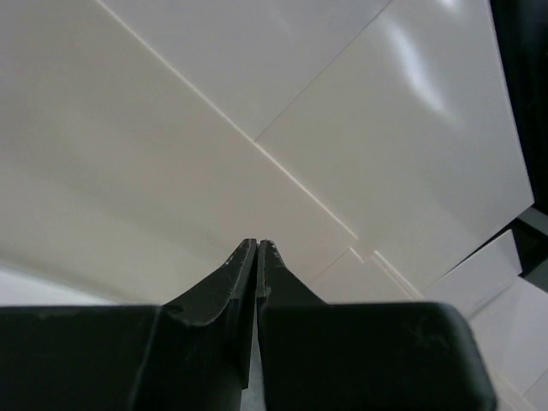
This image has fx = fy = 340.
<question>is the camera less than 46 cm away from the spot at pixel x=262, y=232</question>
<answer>No</answer>
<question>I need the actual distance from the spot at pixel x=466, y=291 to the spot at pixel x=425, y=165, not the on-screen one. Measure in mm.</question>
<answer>934 mm</answer>
